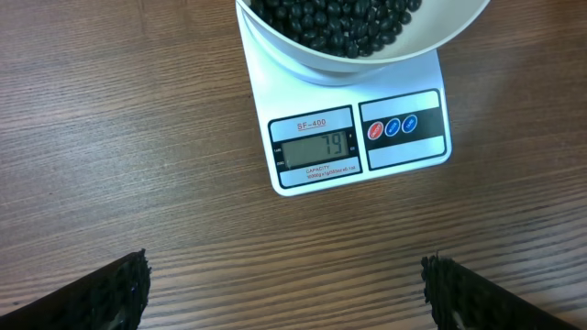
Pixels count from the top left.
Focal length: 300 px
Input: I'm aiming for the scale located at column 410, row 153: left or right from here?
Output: Confirmed: right.
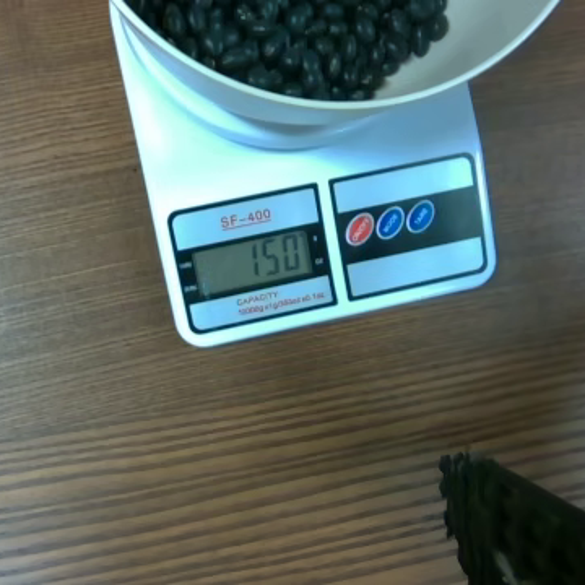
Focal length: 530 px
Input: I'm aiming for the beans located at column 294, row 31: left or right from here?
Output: Confirmed: right.
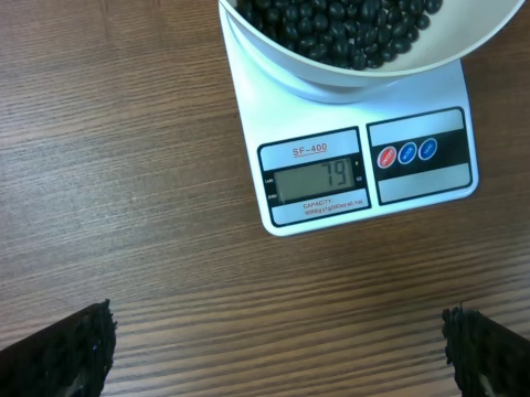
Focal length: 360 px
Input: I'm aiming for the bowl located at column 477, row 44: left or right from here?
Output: Confirmed: right.
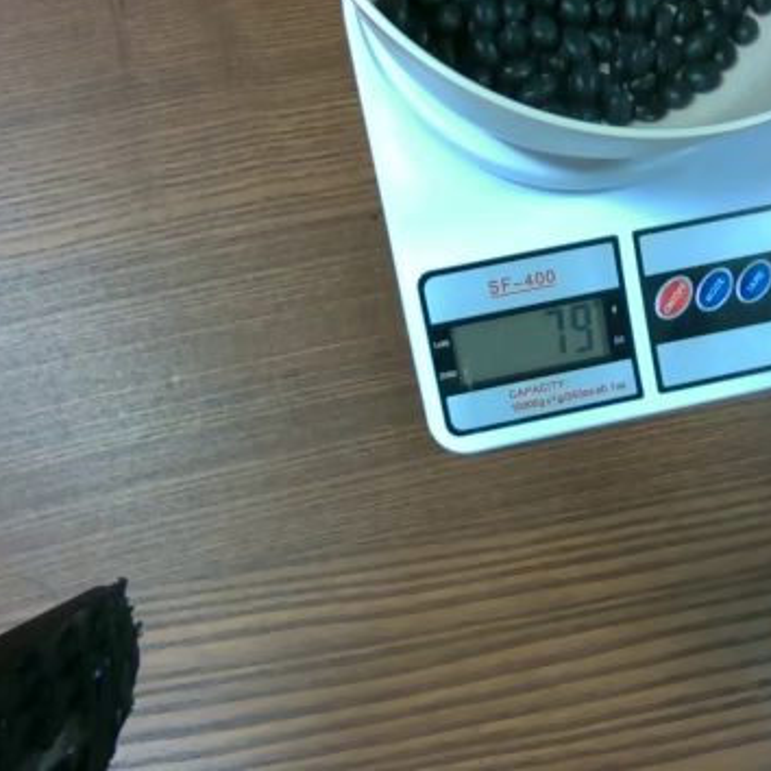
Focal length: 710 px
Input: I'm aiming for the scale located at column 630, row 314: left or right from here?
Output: Confirmed: right.
